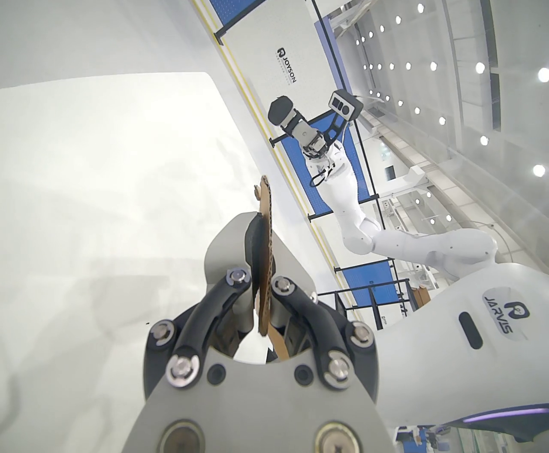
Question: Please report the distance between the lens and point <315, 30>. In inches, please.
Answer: Its depth is about 85.5 in.

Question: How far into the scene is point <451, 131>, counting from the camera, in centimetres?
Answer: Its depth is about 432.3 cm.

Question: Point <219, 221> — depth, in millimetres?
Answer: 448 mm from the camera.

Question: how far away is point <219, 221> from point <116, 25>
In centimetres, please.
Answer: Roughly 156.0 cm.

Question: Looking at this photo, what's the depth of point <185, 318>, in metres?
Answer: Its depth is about 0.078 m.

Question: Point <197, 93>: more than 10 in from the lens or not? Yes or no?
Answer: yes

